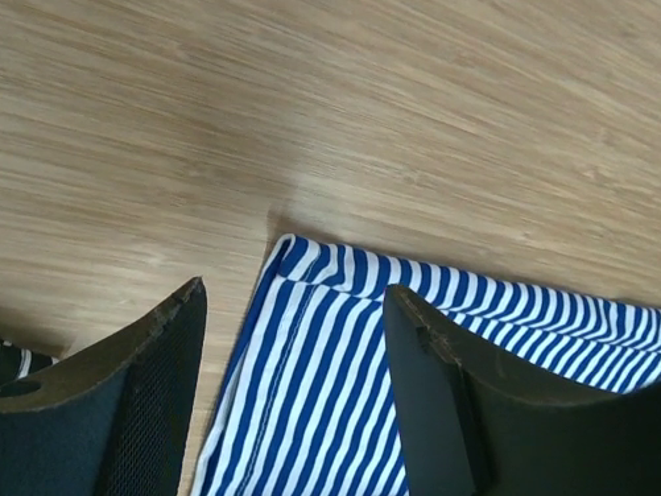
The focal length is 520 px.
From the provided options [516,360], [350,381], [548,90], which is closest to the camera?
[516,360]

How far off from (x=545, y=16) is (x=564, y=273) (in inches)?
4.59

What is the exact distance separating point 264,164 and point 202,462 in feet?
0.416

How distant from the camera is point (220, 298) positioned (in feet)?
0.617

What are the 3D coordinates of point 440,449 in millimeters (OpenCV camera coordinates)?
(19, 35, 92)

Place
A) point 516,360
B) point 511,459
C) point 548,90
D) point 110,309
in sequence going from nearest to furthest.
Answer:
1. point 511,459
2. point 516,360
3. point 110,309
4. point 548,90

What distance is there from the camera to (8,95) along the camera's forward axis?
0.457ft

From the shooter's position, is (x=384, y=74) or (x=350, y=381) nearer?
(x=384, y=74)

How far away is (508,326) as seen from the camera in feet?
0.790

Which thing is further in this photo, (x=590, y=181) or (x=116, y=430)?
(x=590, y=181)

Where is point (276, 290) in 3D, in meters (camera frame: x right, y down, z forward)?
(-0.020, 0.016, 0.192)

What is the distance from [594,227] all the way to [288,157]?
152 mm

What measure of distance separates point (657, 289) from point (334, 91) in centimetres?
21.2

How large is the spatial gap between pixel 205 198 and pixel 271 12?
0.206 ft

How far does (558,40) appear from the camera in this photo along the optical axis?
19.5 centimetres

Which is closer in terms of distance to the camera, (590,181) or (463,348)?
(463,348)

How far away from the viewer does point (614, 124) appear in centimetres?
22.1

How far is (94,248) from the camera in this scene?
0.165 m

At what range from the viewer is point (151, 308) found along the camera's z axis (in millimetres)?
180

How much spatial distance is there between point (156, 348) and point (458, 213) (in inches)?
5.77

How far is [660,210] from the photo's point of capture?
252 millimetres

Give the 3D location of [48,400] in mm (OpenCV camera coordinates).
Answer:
(-36, 19, 64)

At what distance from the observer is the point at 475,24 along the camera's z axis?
0.181 metres
